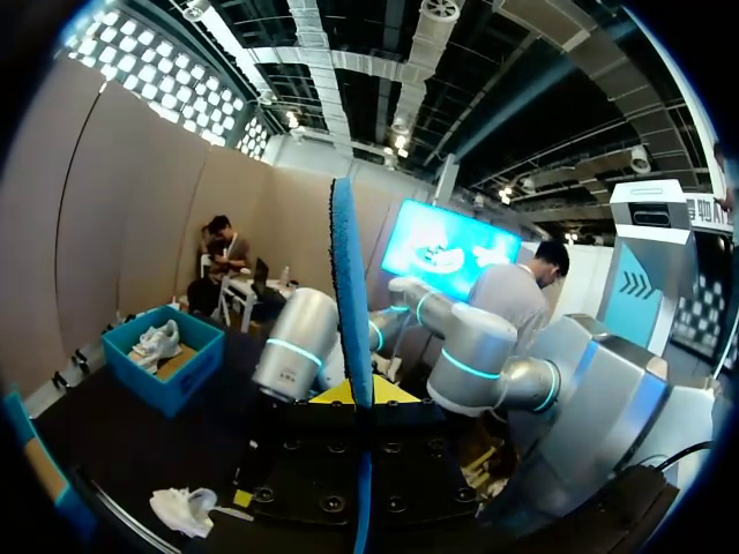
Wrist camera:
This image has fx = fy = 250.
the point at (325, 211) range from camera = 95.1 in
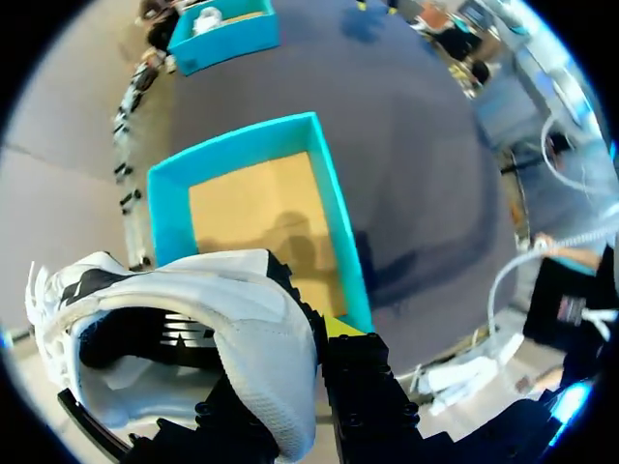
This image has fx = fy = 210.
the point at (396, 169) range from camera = 16.6 in
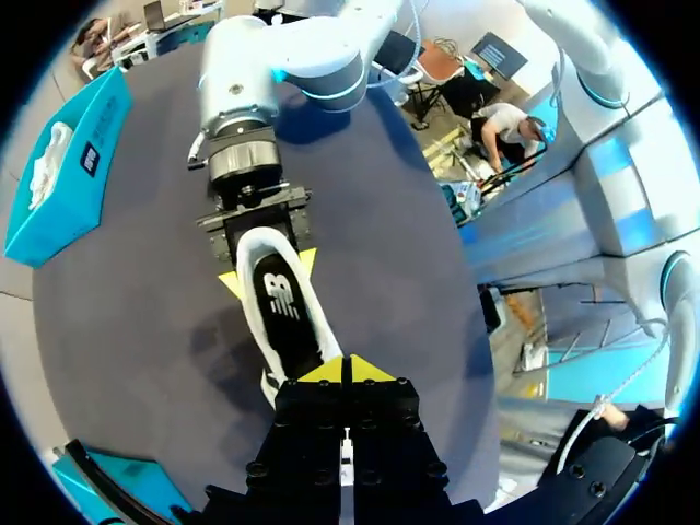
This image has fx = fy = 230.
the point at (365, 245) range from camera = 13.4 in
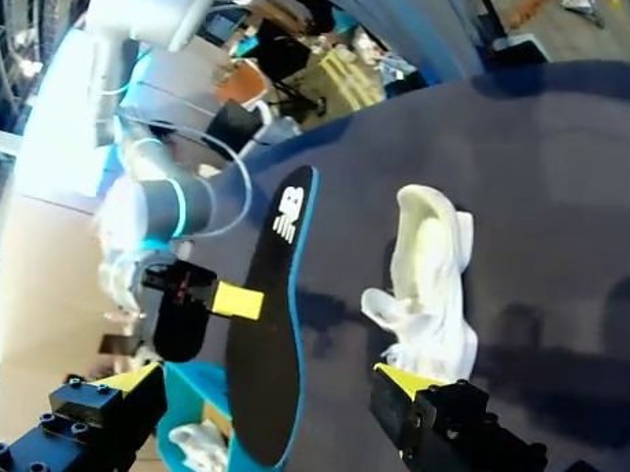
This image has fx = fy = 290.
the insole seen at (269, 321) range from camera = 8.3 in
